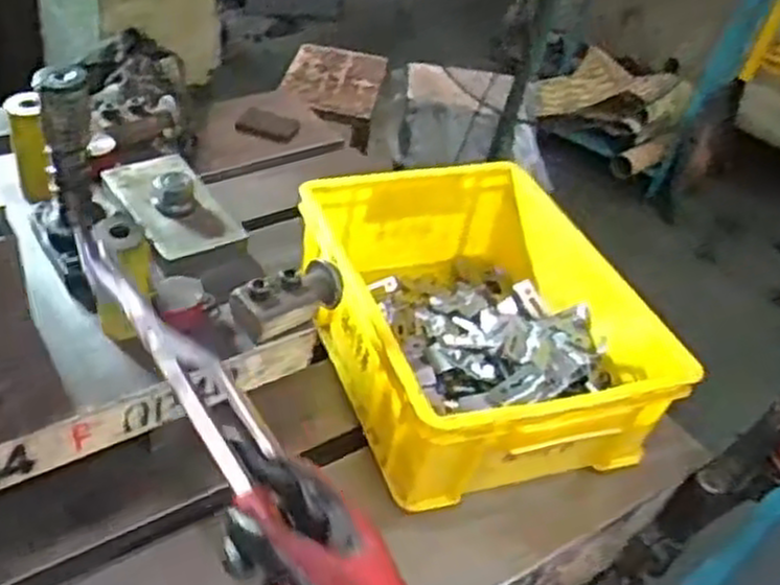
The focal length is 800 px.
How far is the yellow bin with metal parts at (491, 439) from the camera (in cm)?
79.9
